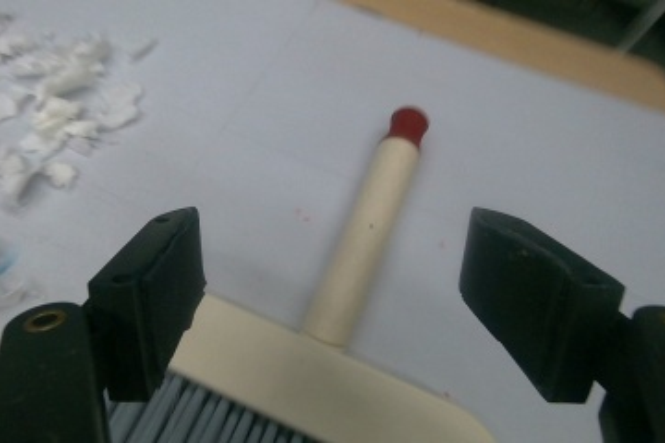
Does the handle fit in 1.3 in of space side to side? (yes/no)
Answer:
Yes.
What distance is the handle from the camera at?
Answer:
7.3 in.
